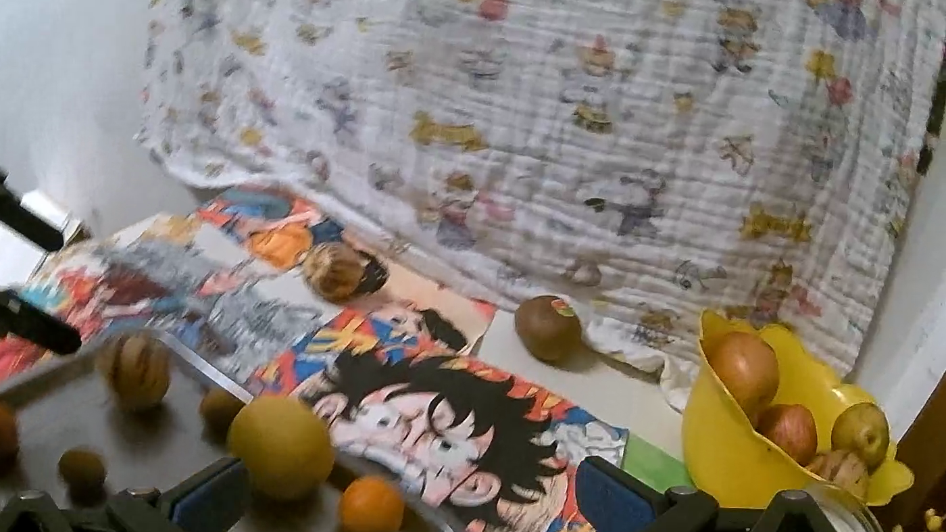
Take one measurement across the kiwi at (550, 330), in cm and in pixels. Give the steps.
Real span ≈ 5.5 cm
Endpoints: (522, 344), (578, 317)
Span in the image = √((578 - 522)² + (344 - 317)²) = 62 px
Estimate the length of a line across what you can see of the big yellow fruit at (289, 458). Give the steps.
Real span ≈ 6.3 cm
Endpoints: (254, 399), (312, 496)
Span in the image = √((312 - 254)² + (496 - 399)²) = 113 px
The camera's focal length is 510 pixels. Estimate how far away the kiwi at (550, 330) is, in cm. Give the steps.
Depth = focal length · real span / span in the image = 510 · 5.5 / 62 = 45.2 cm
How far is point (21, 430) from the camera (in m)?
0.247
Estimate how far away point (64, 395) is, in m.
0.283
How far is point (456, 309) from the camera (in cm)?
48.6
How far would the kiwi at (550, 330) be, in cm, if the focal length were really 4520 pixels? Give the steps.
Depth = focal length · real span / span in the image = 4520 · 5.5 / 62 = 401.0 cm
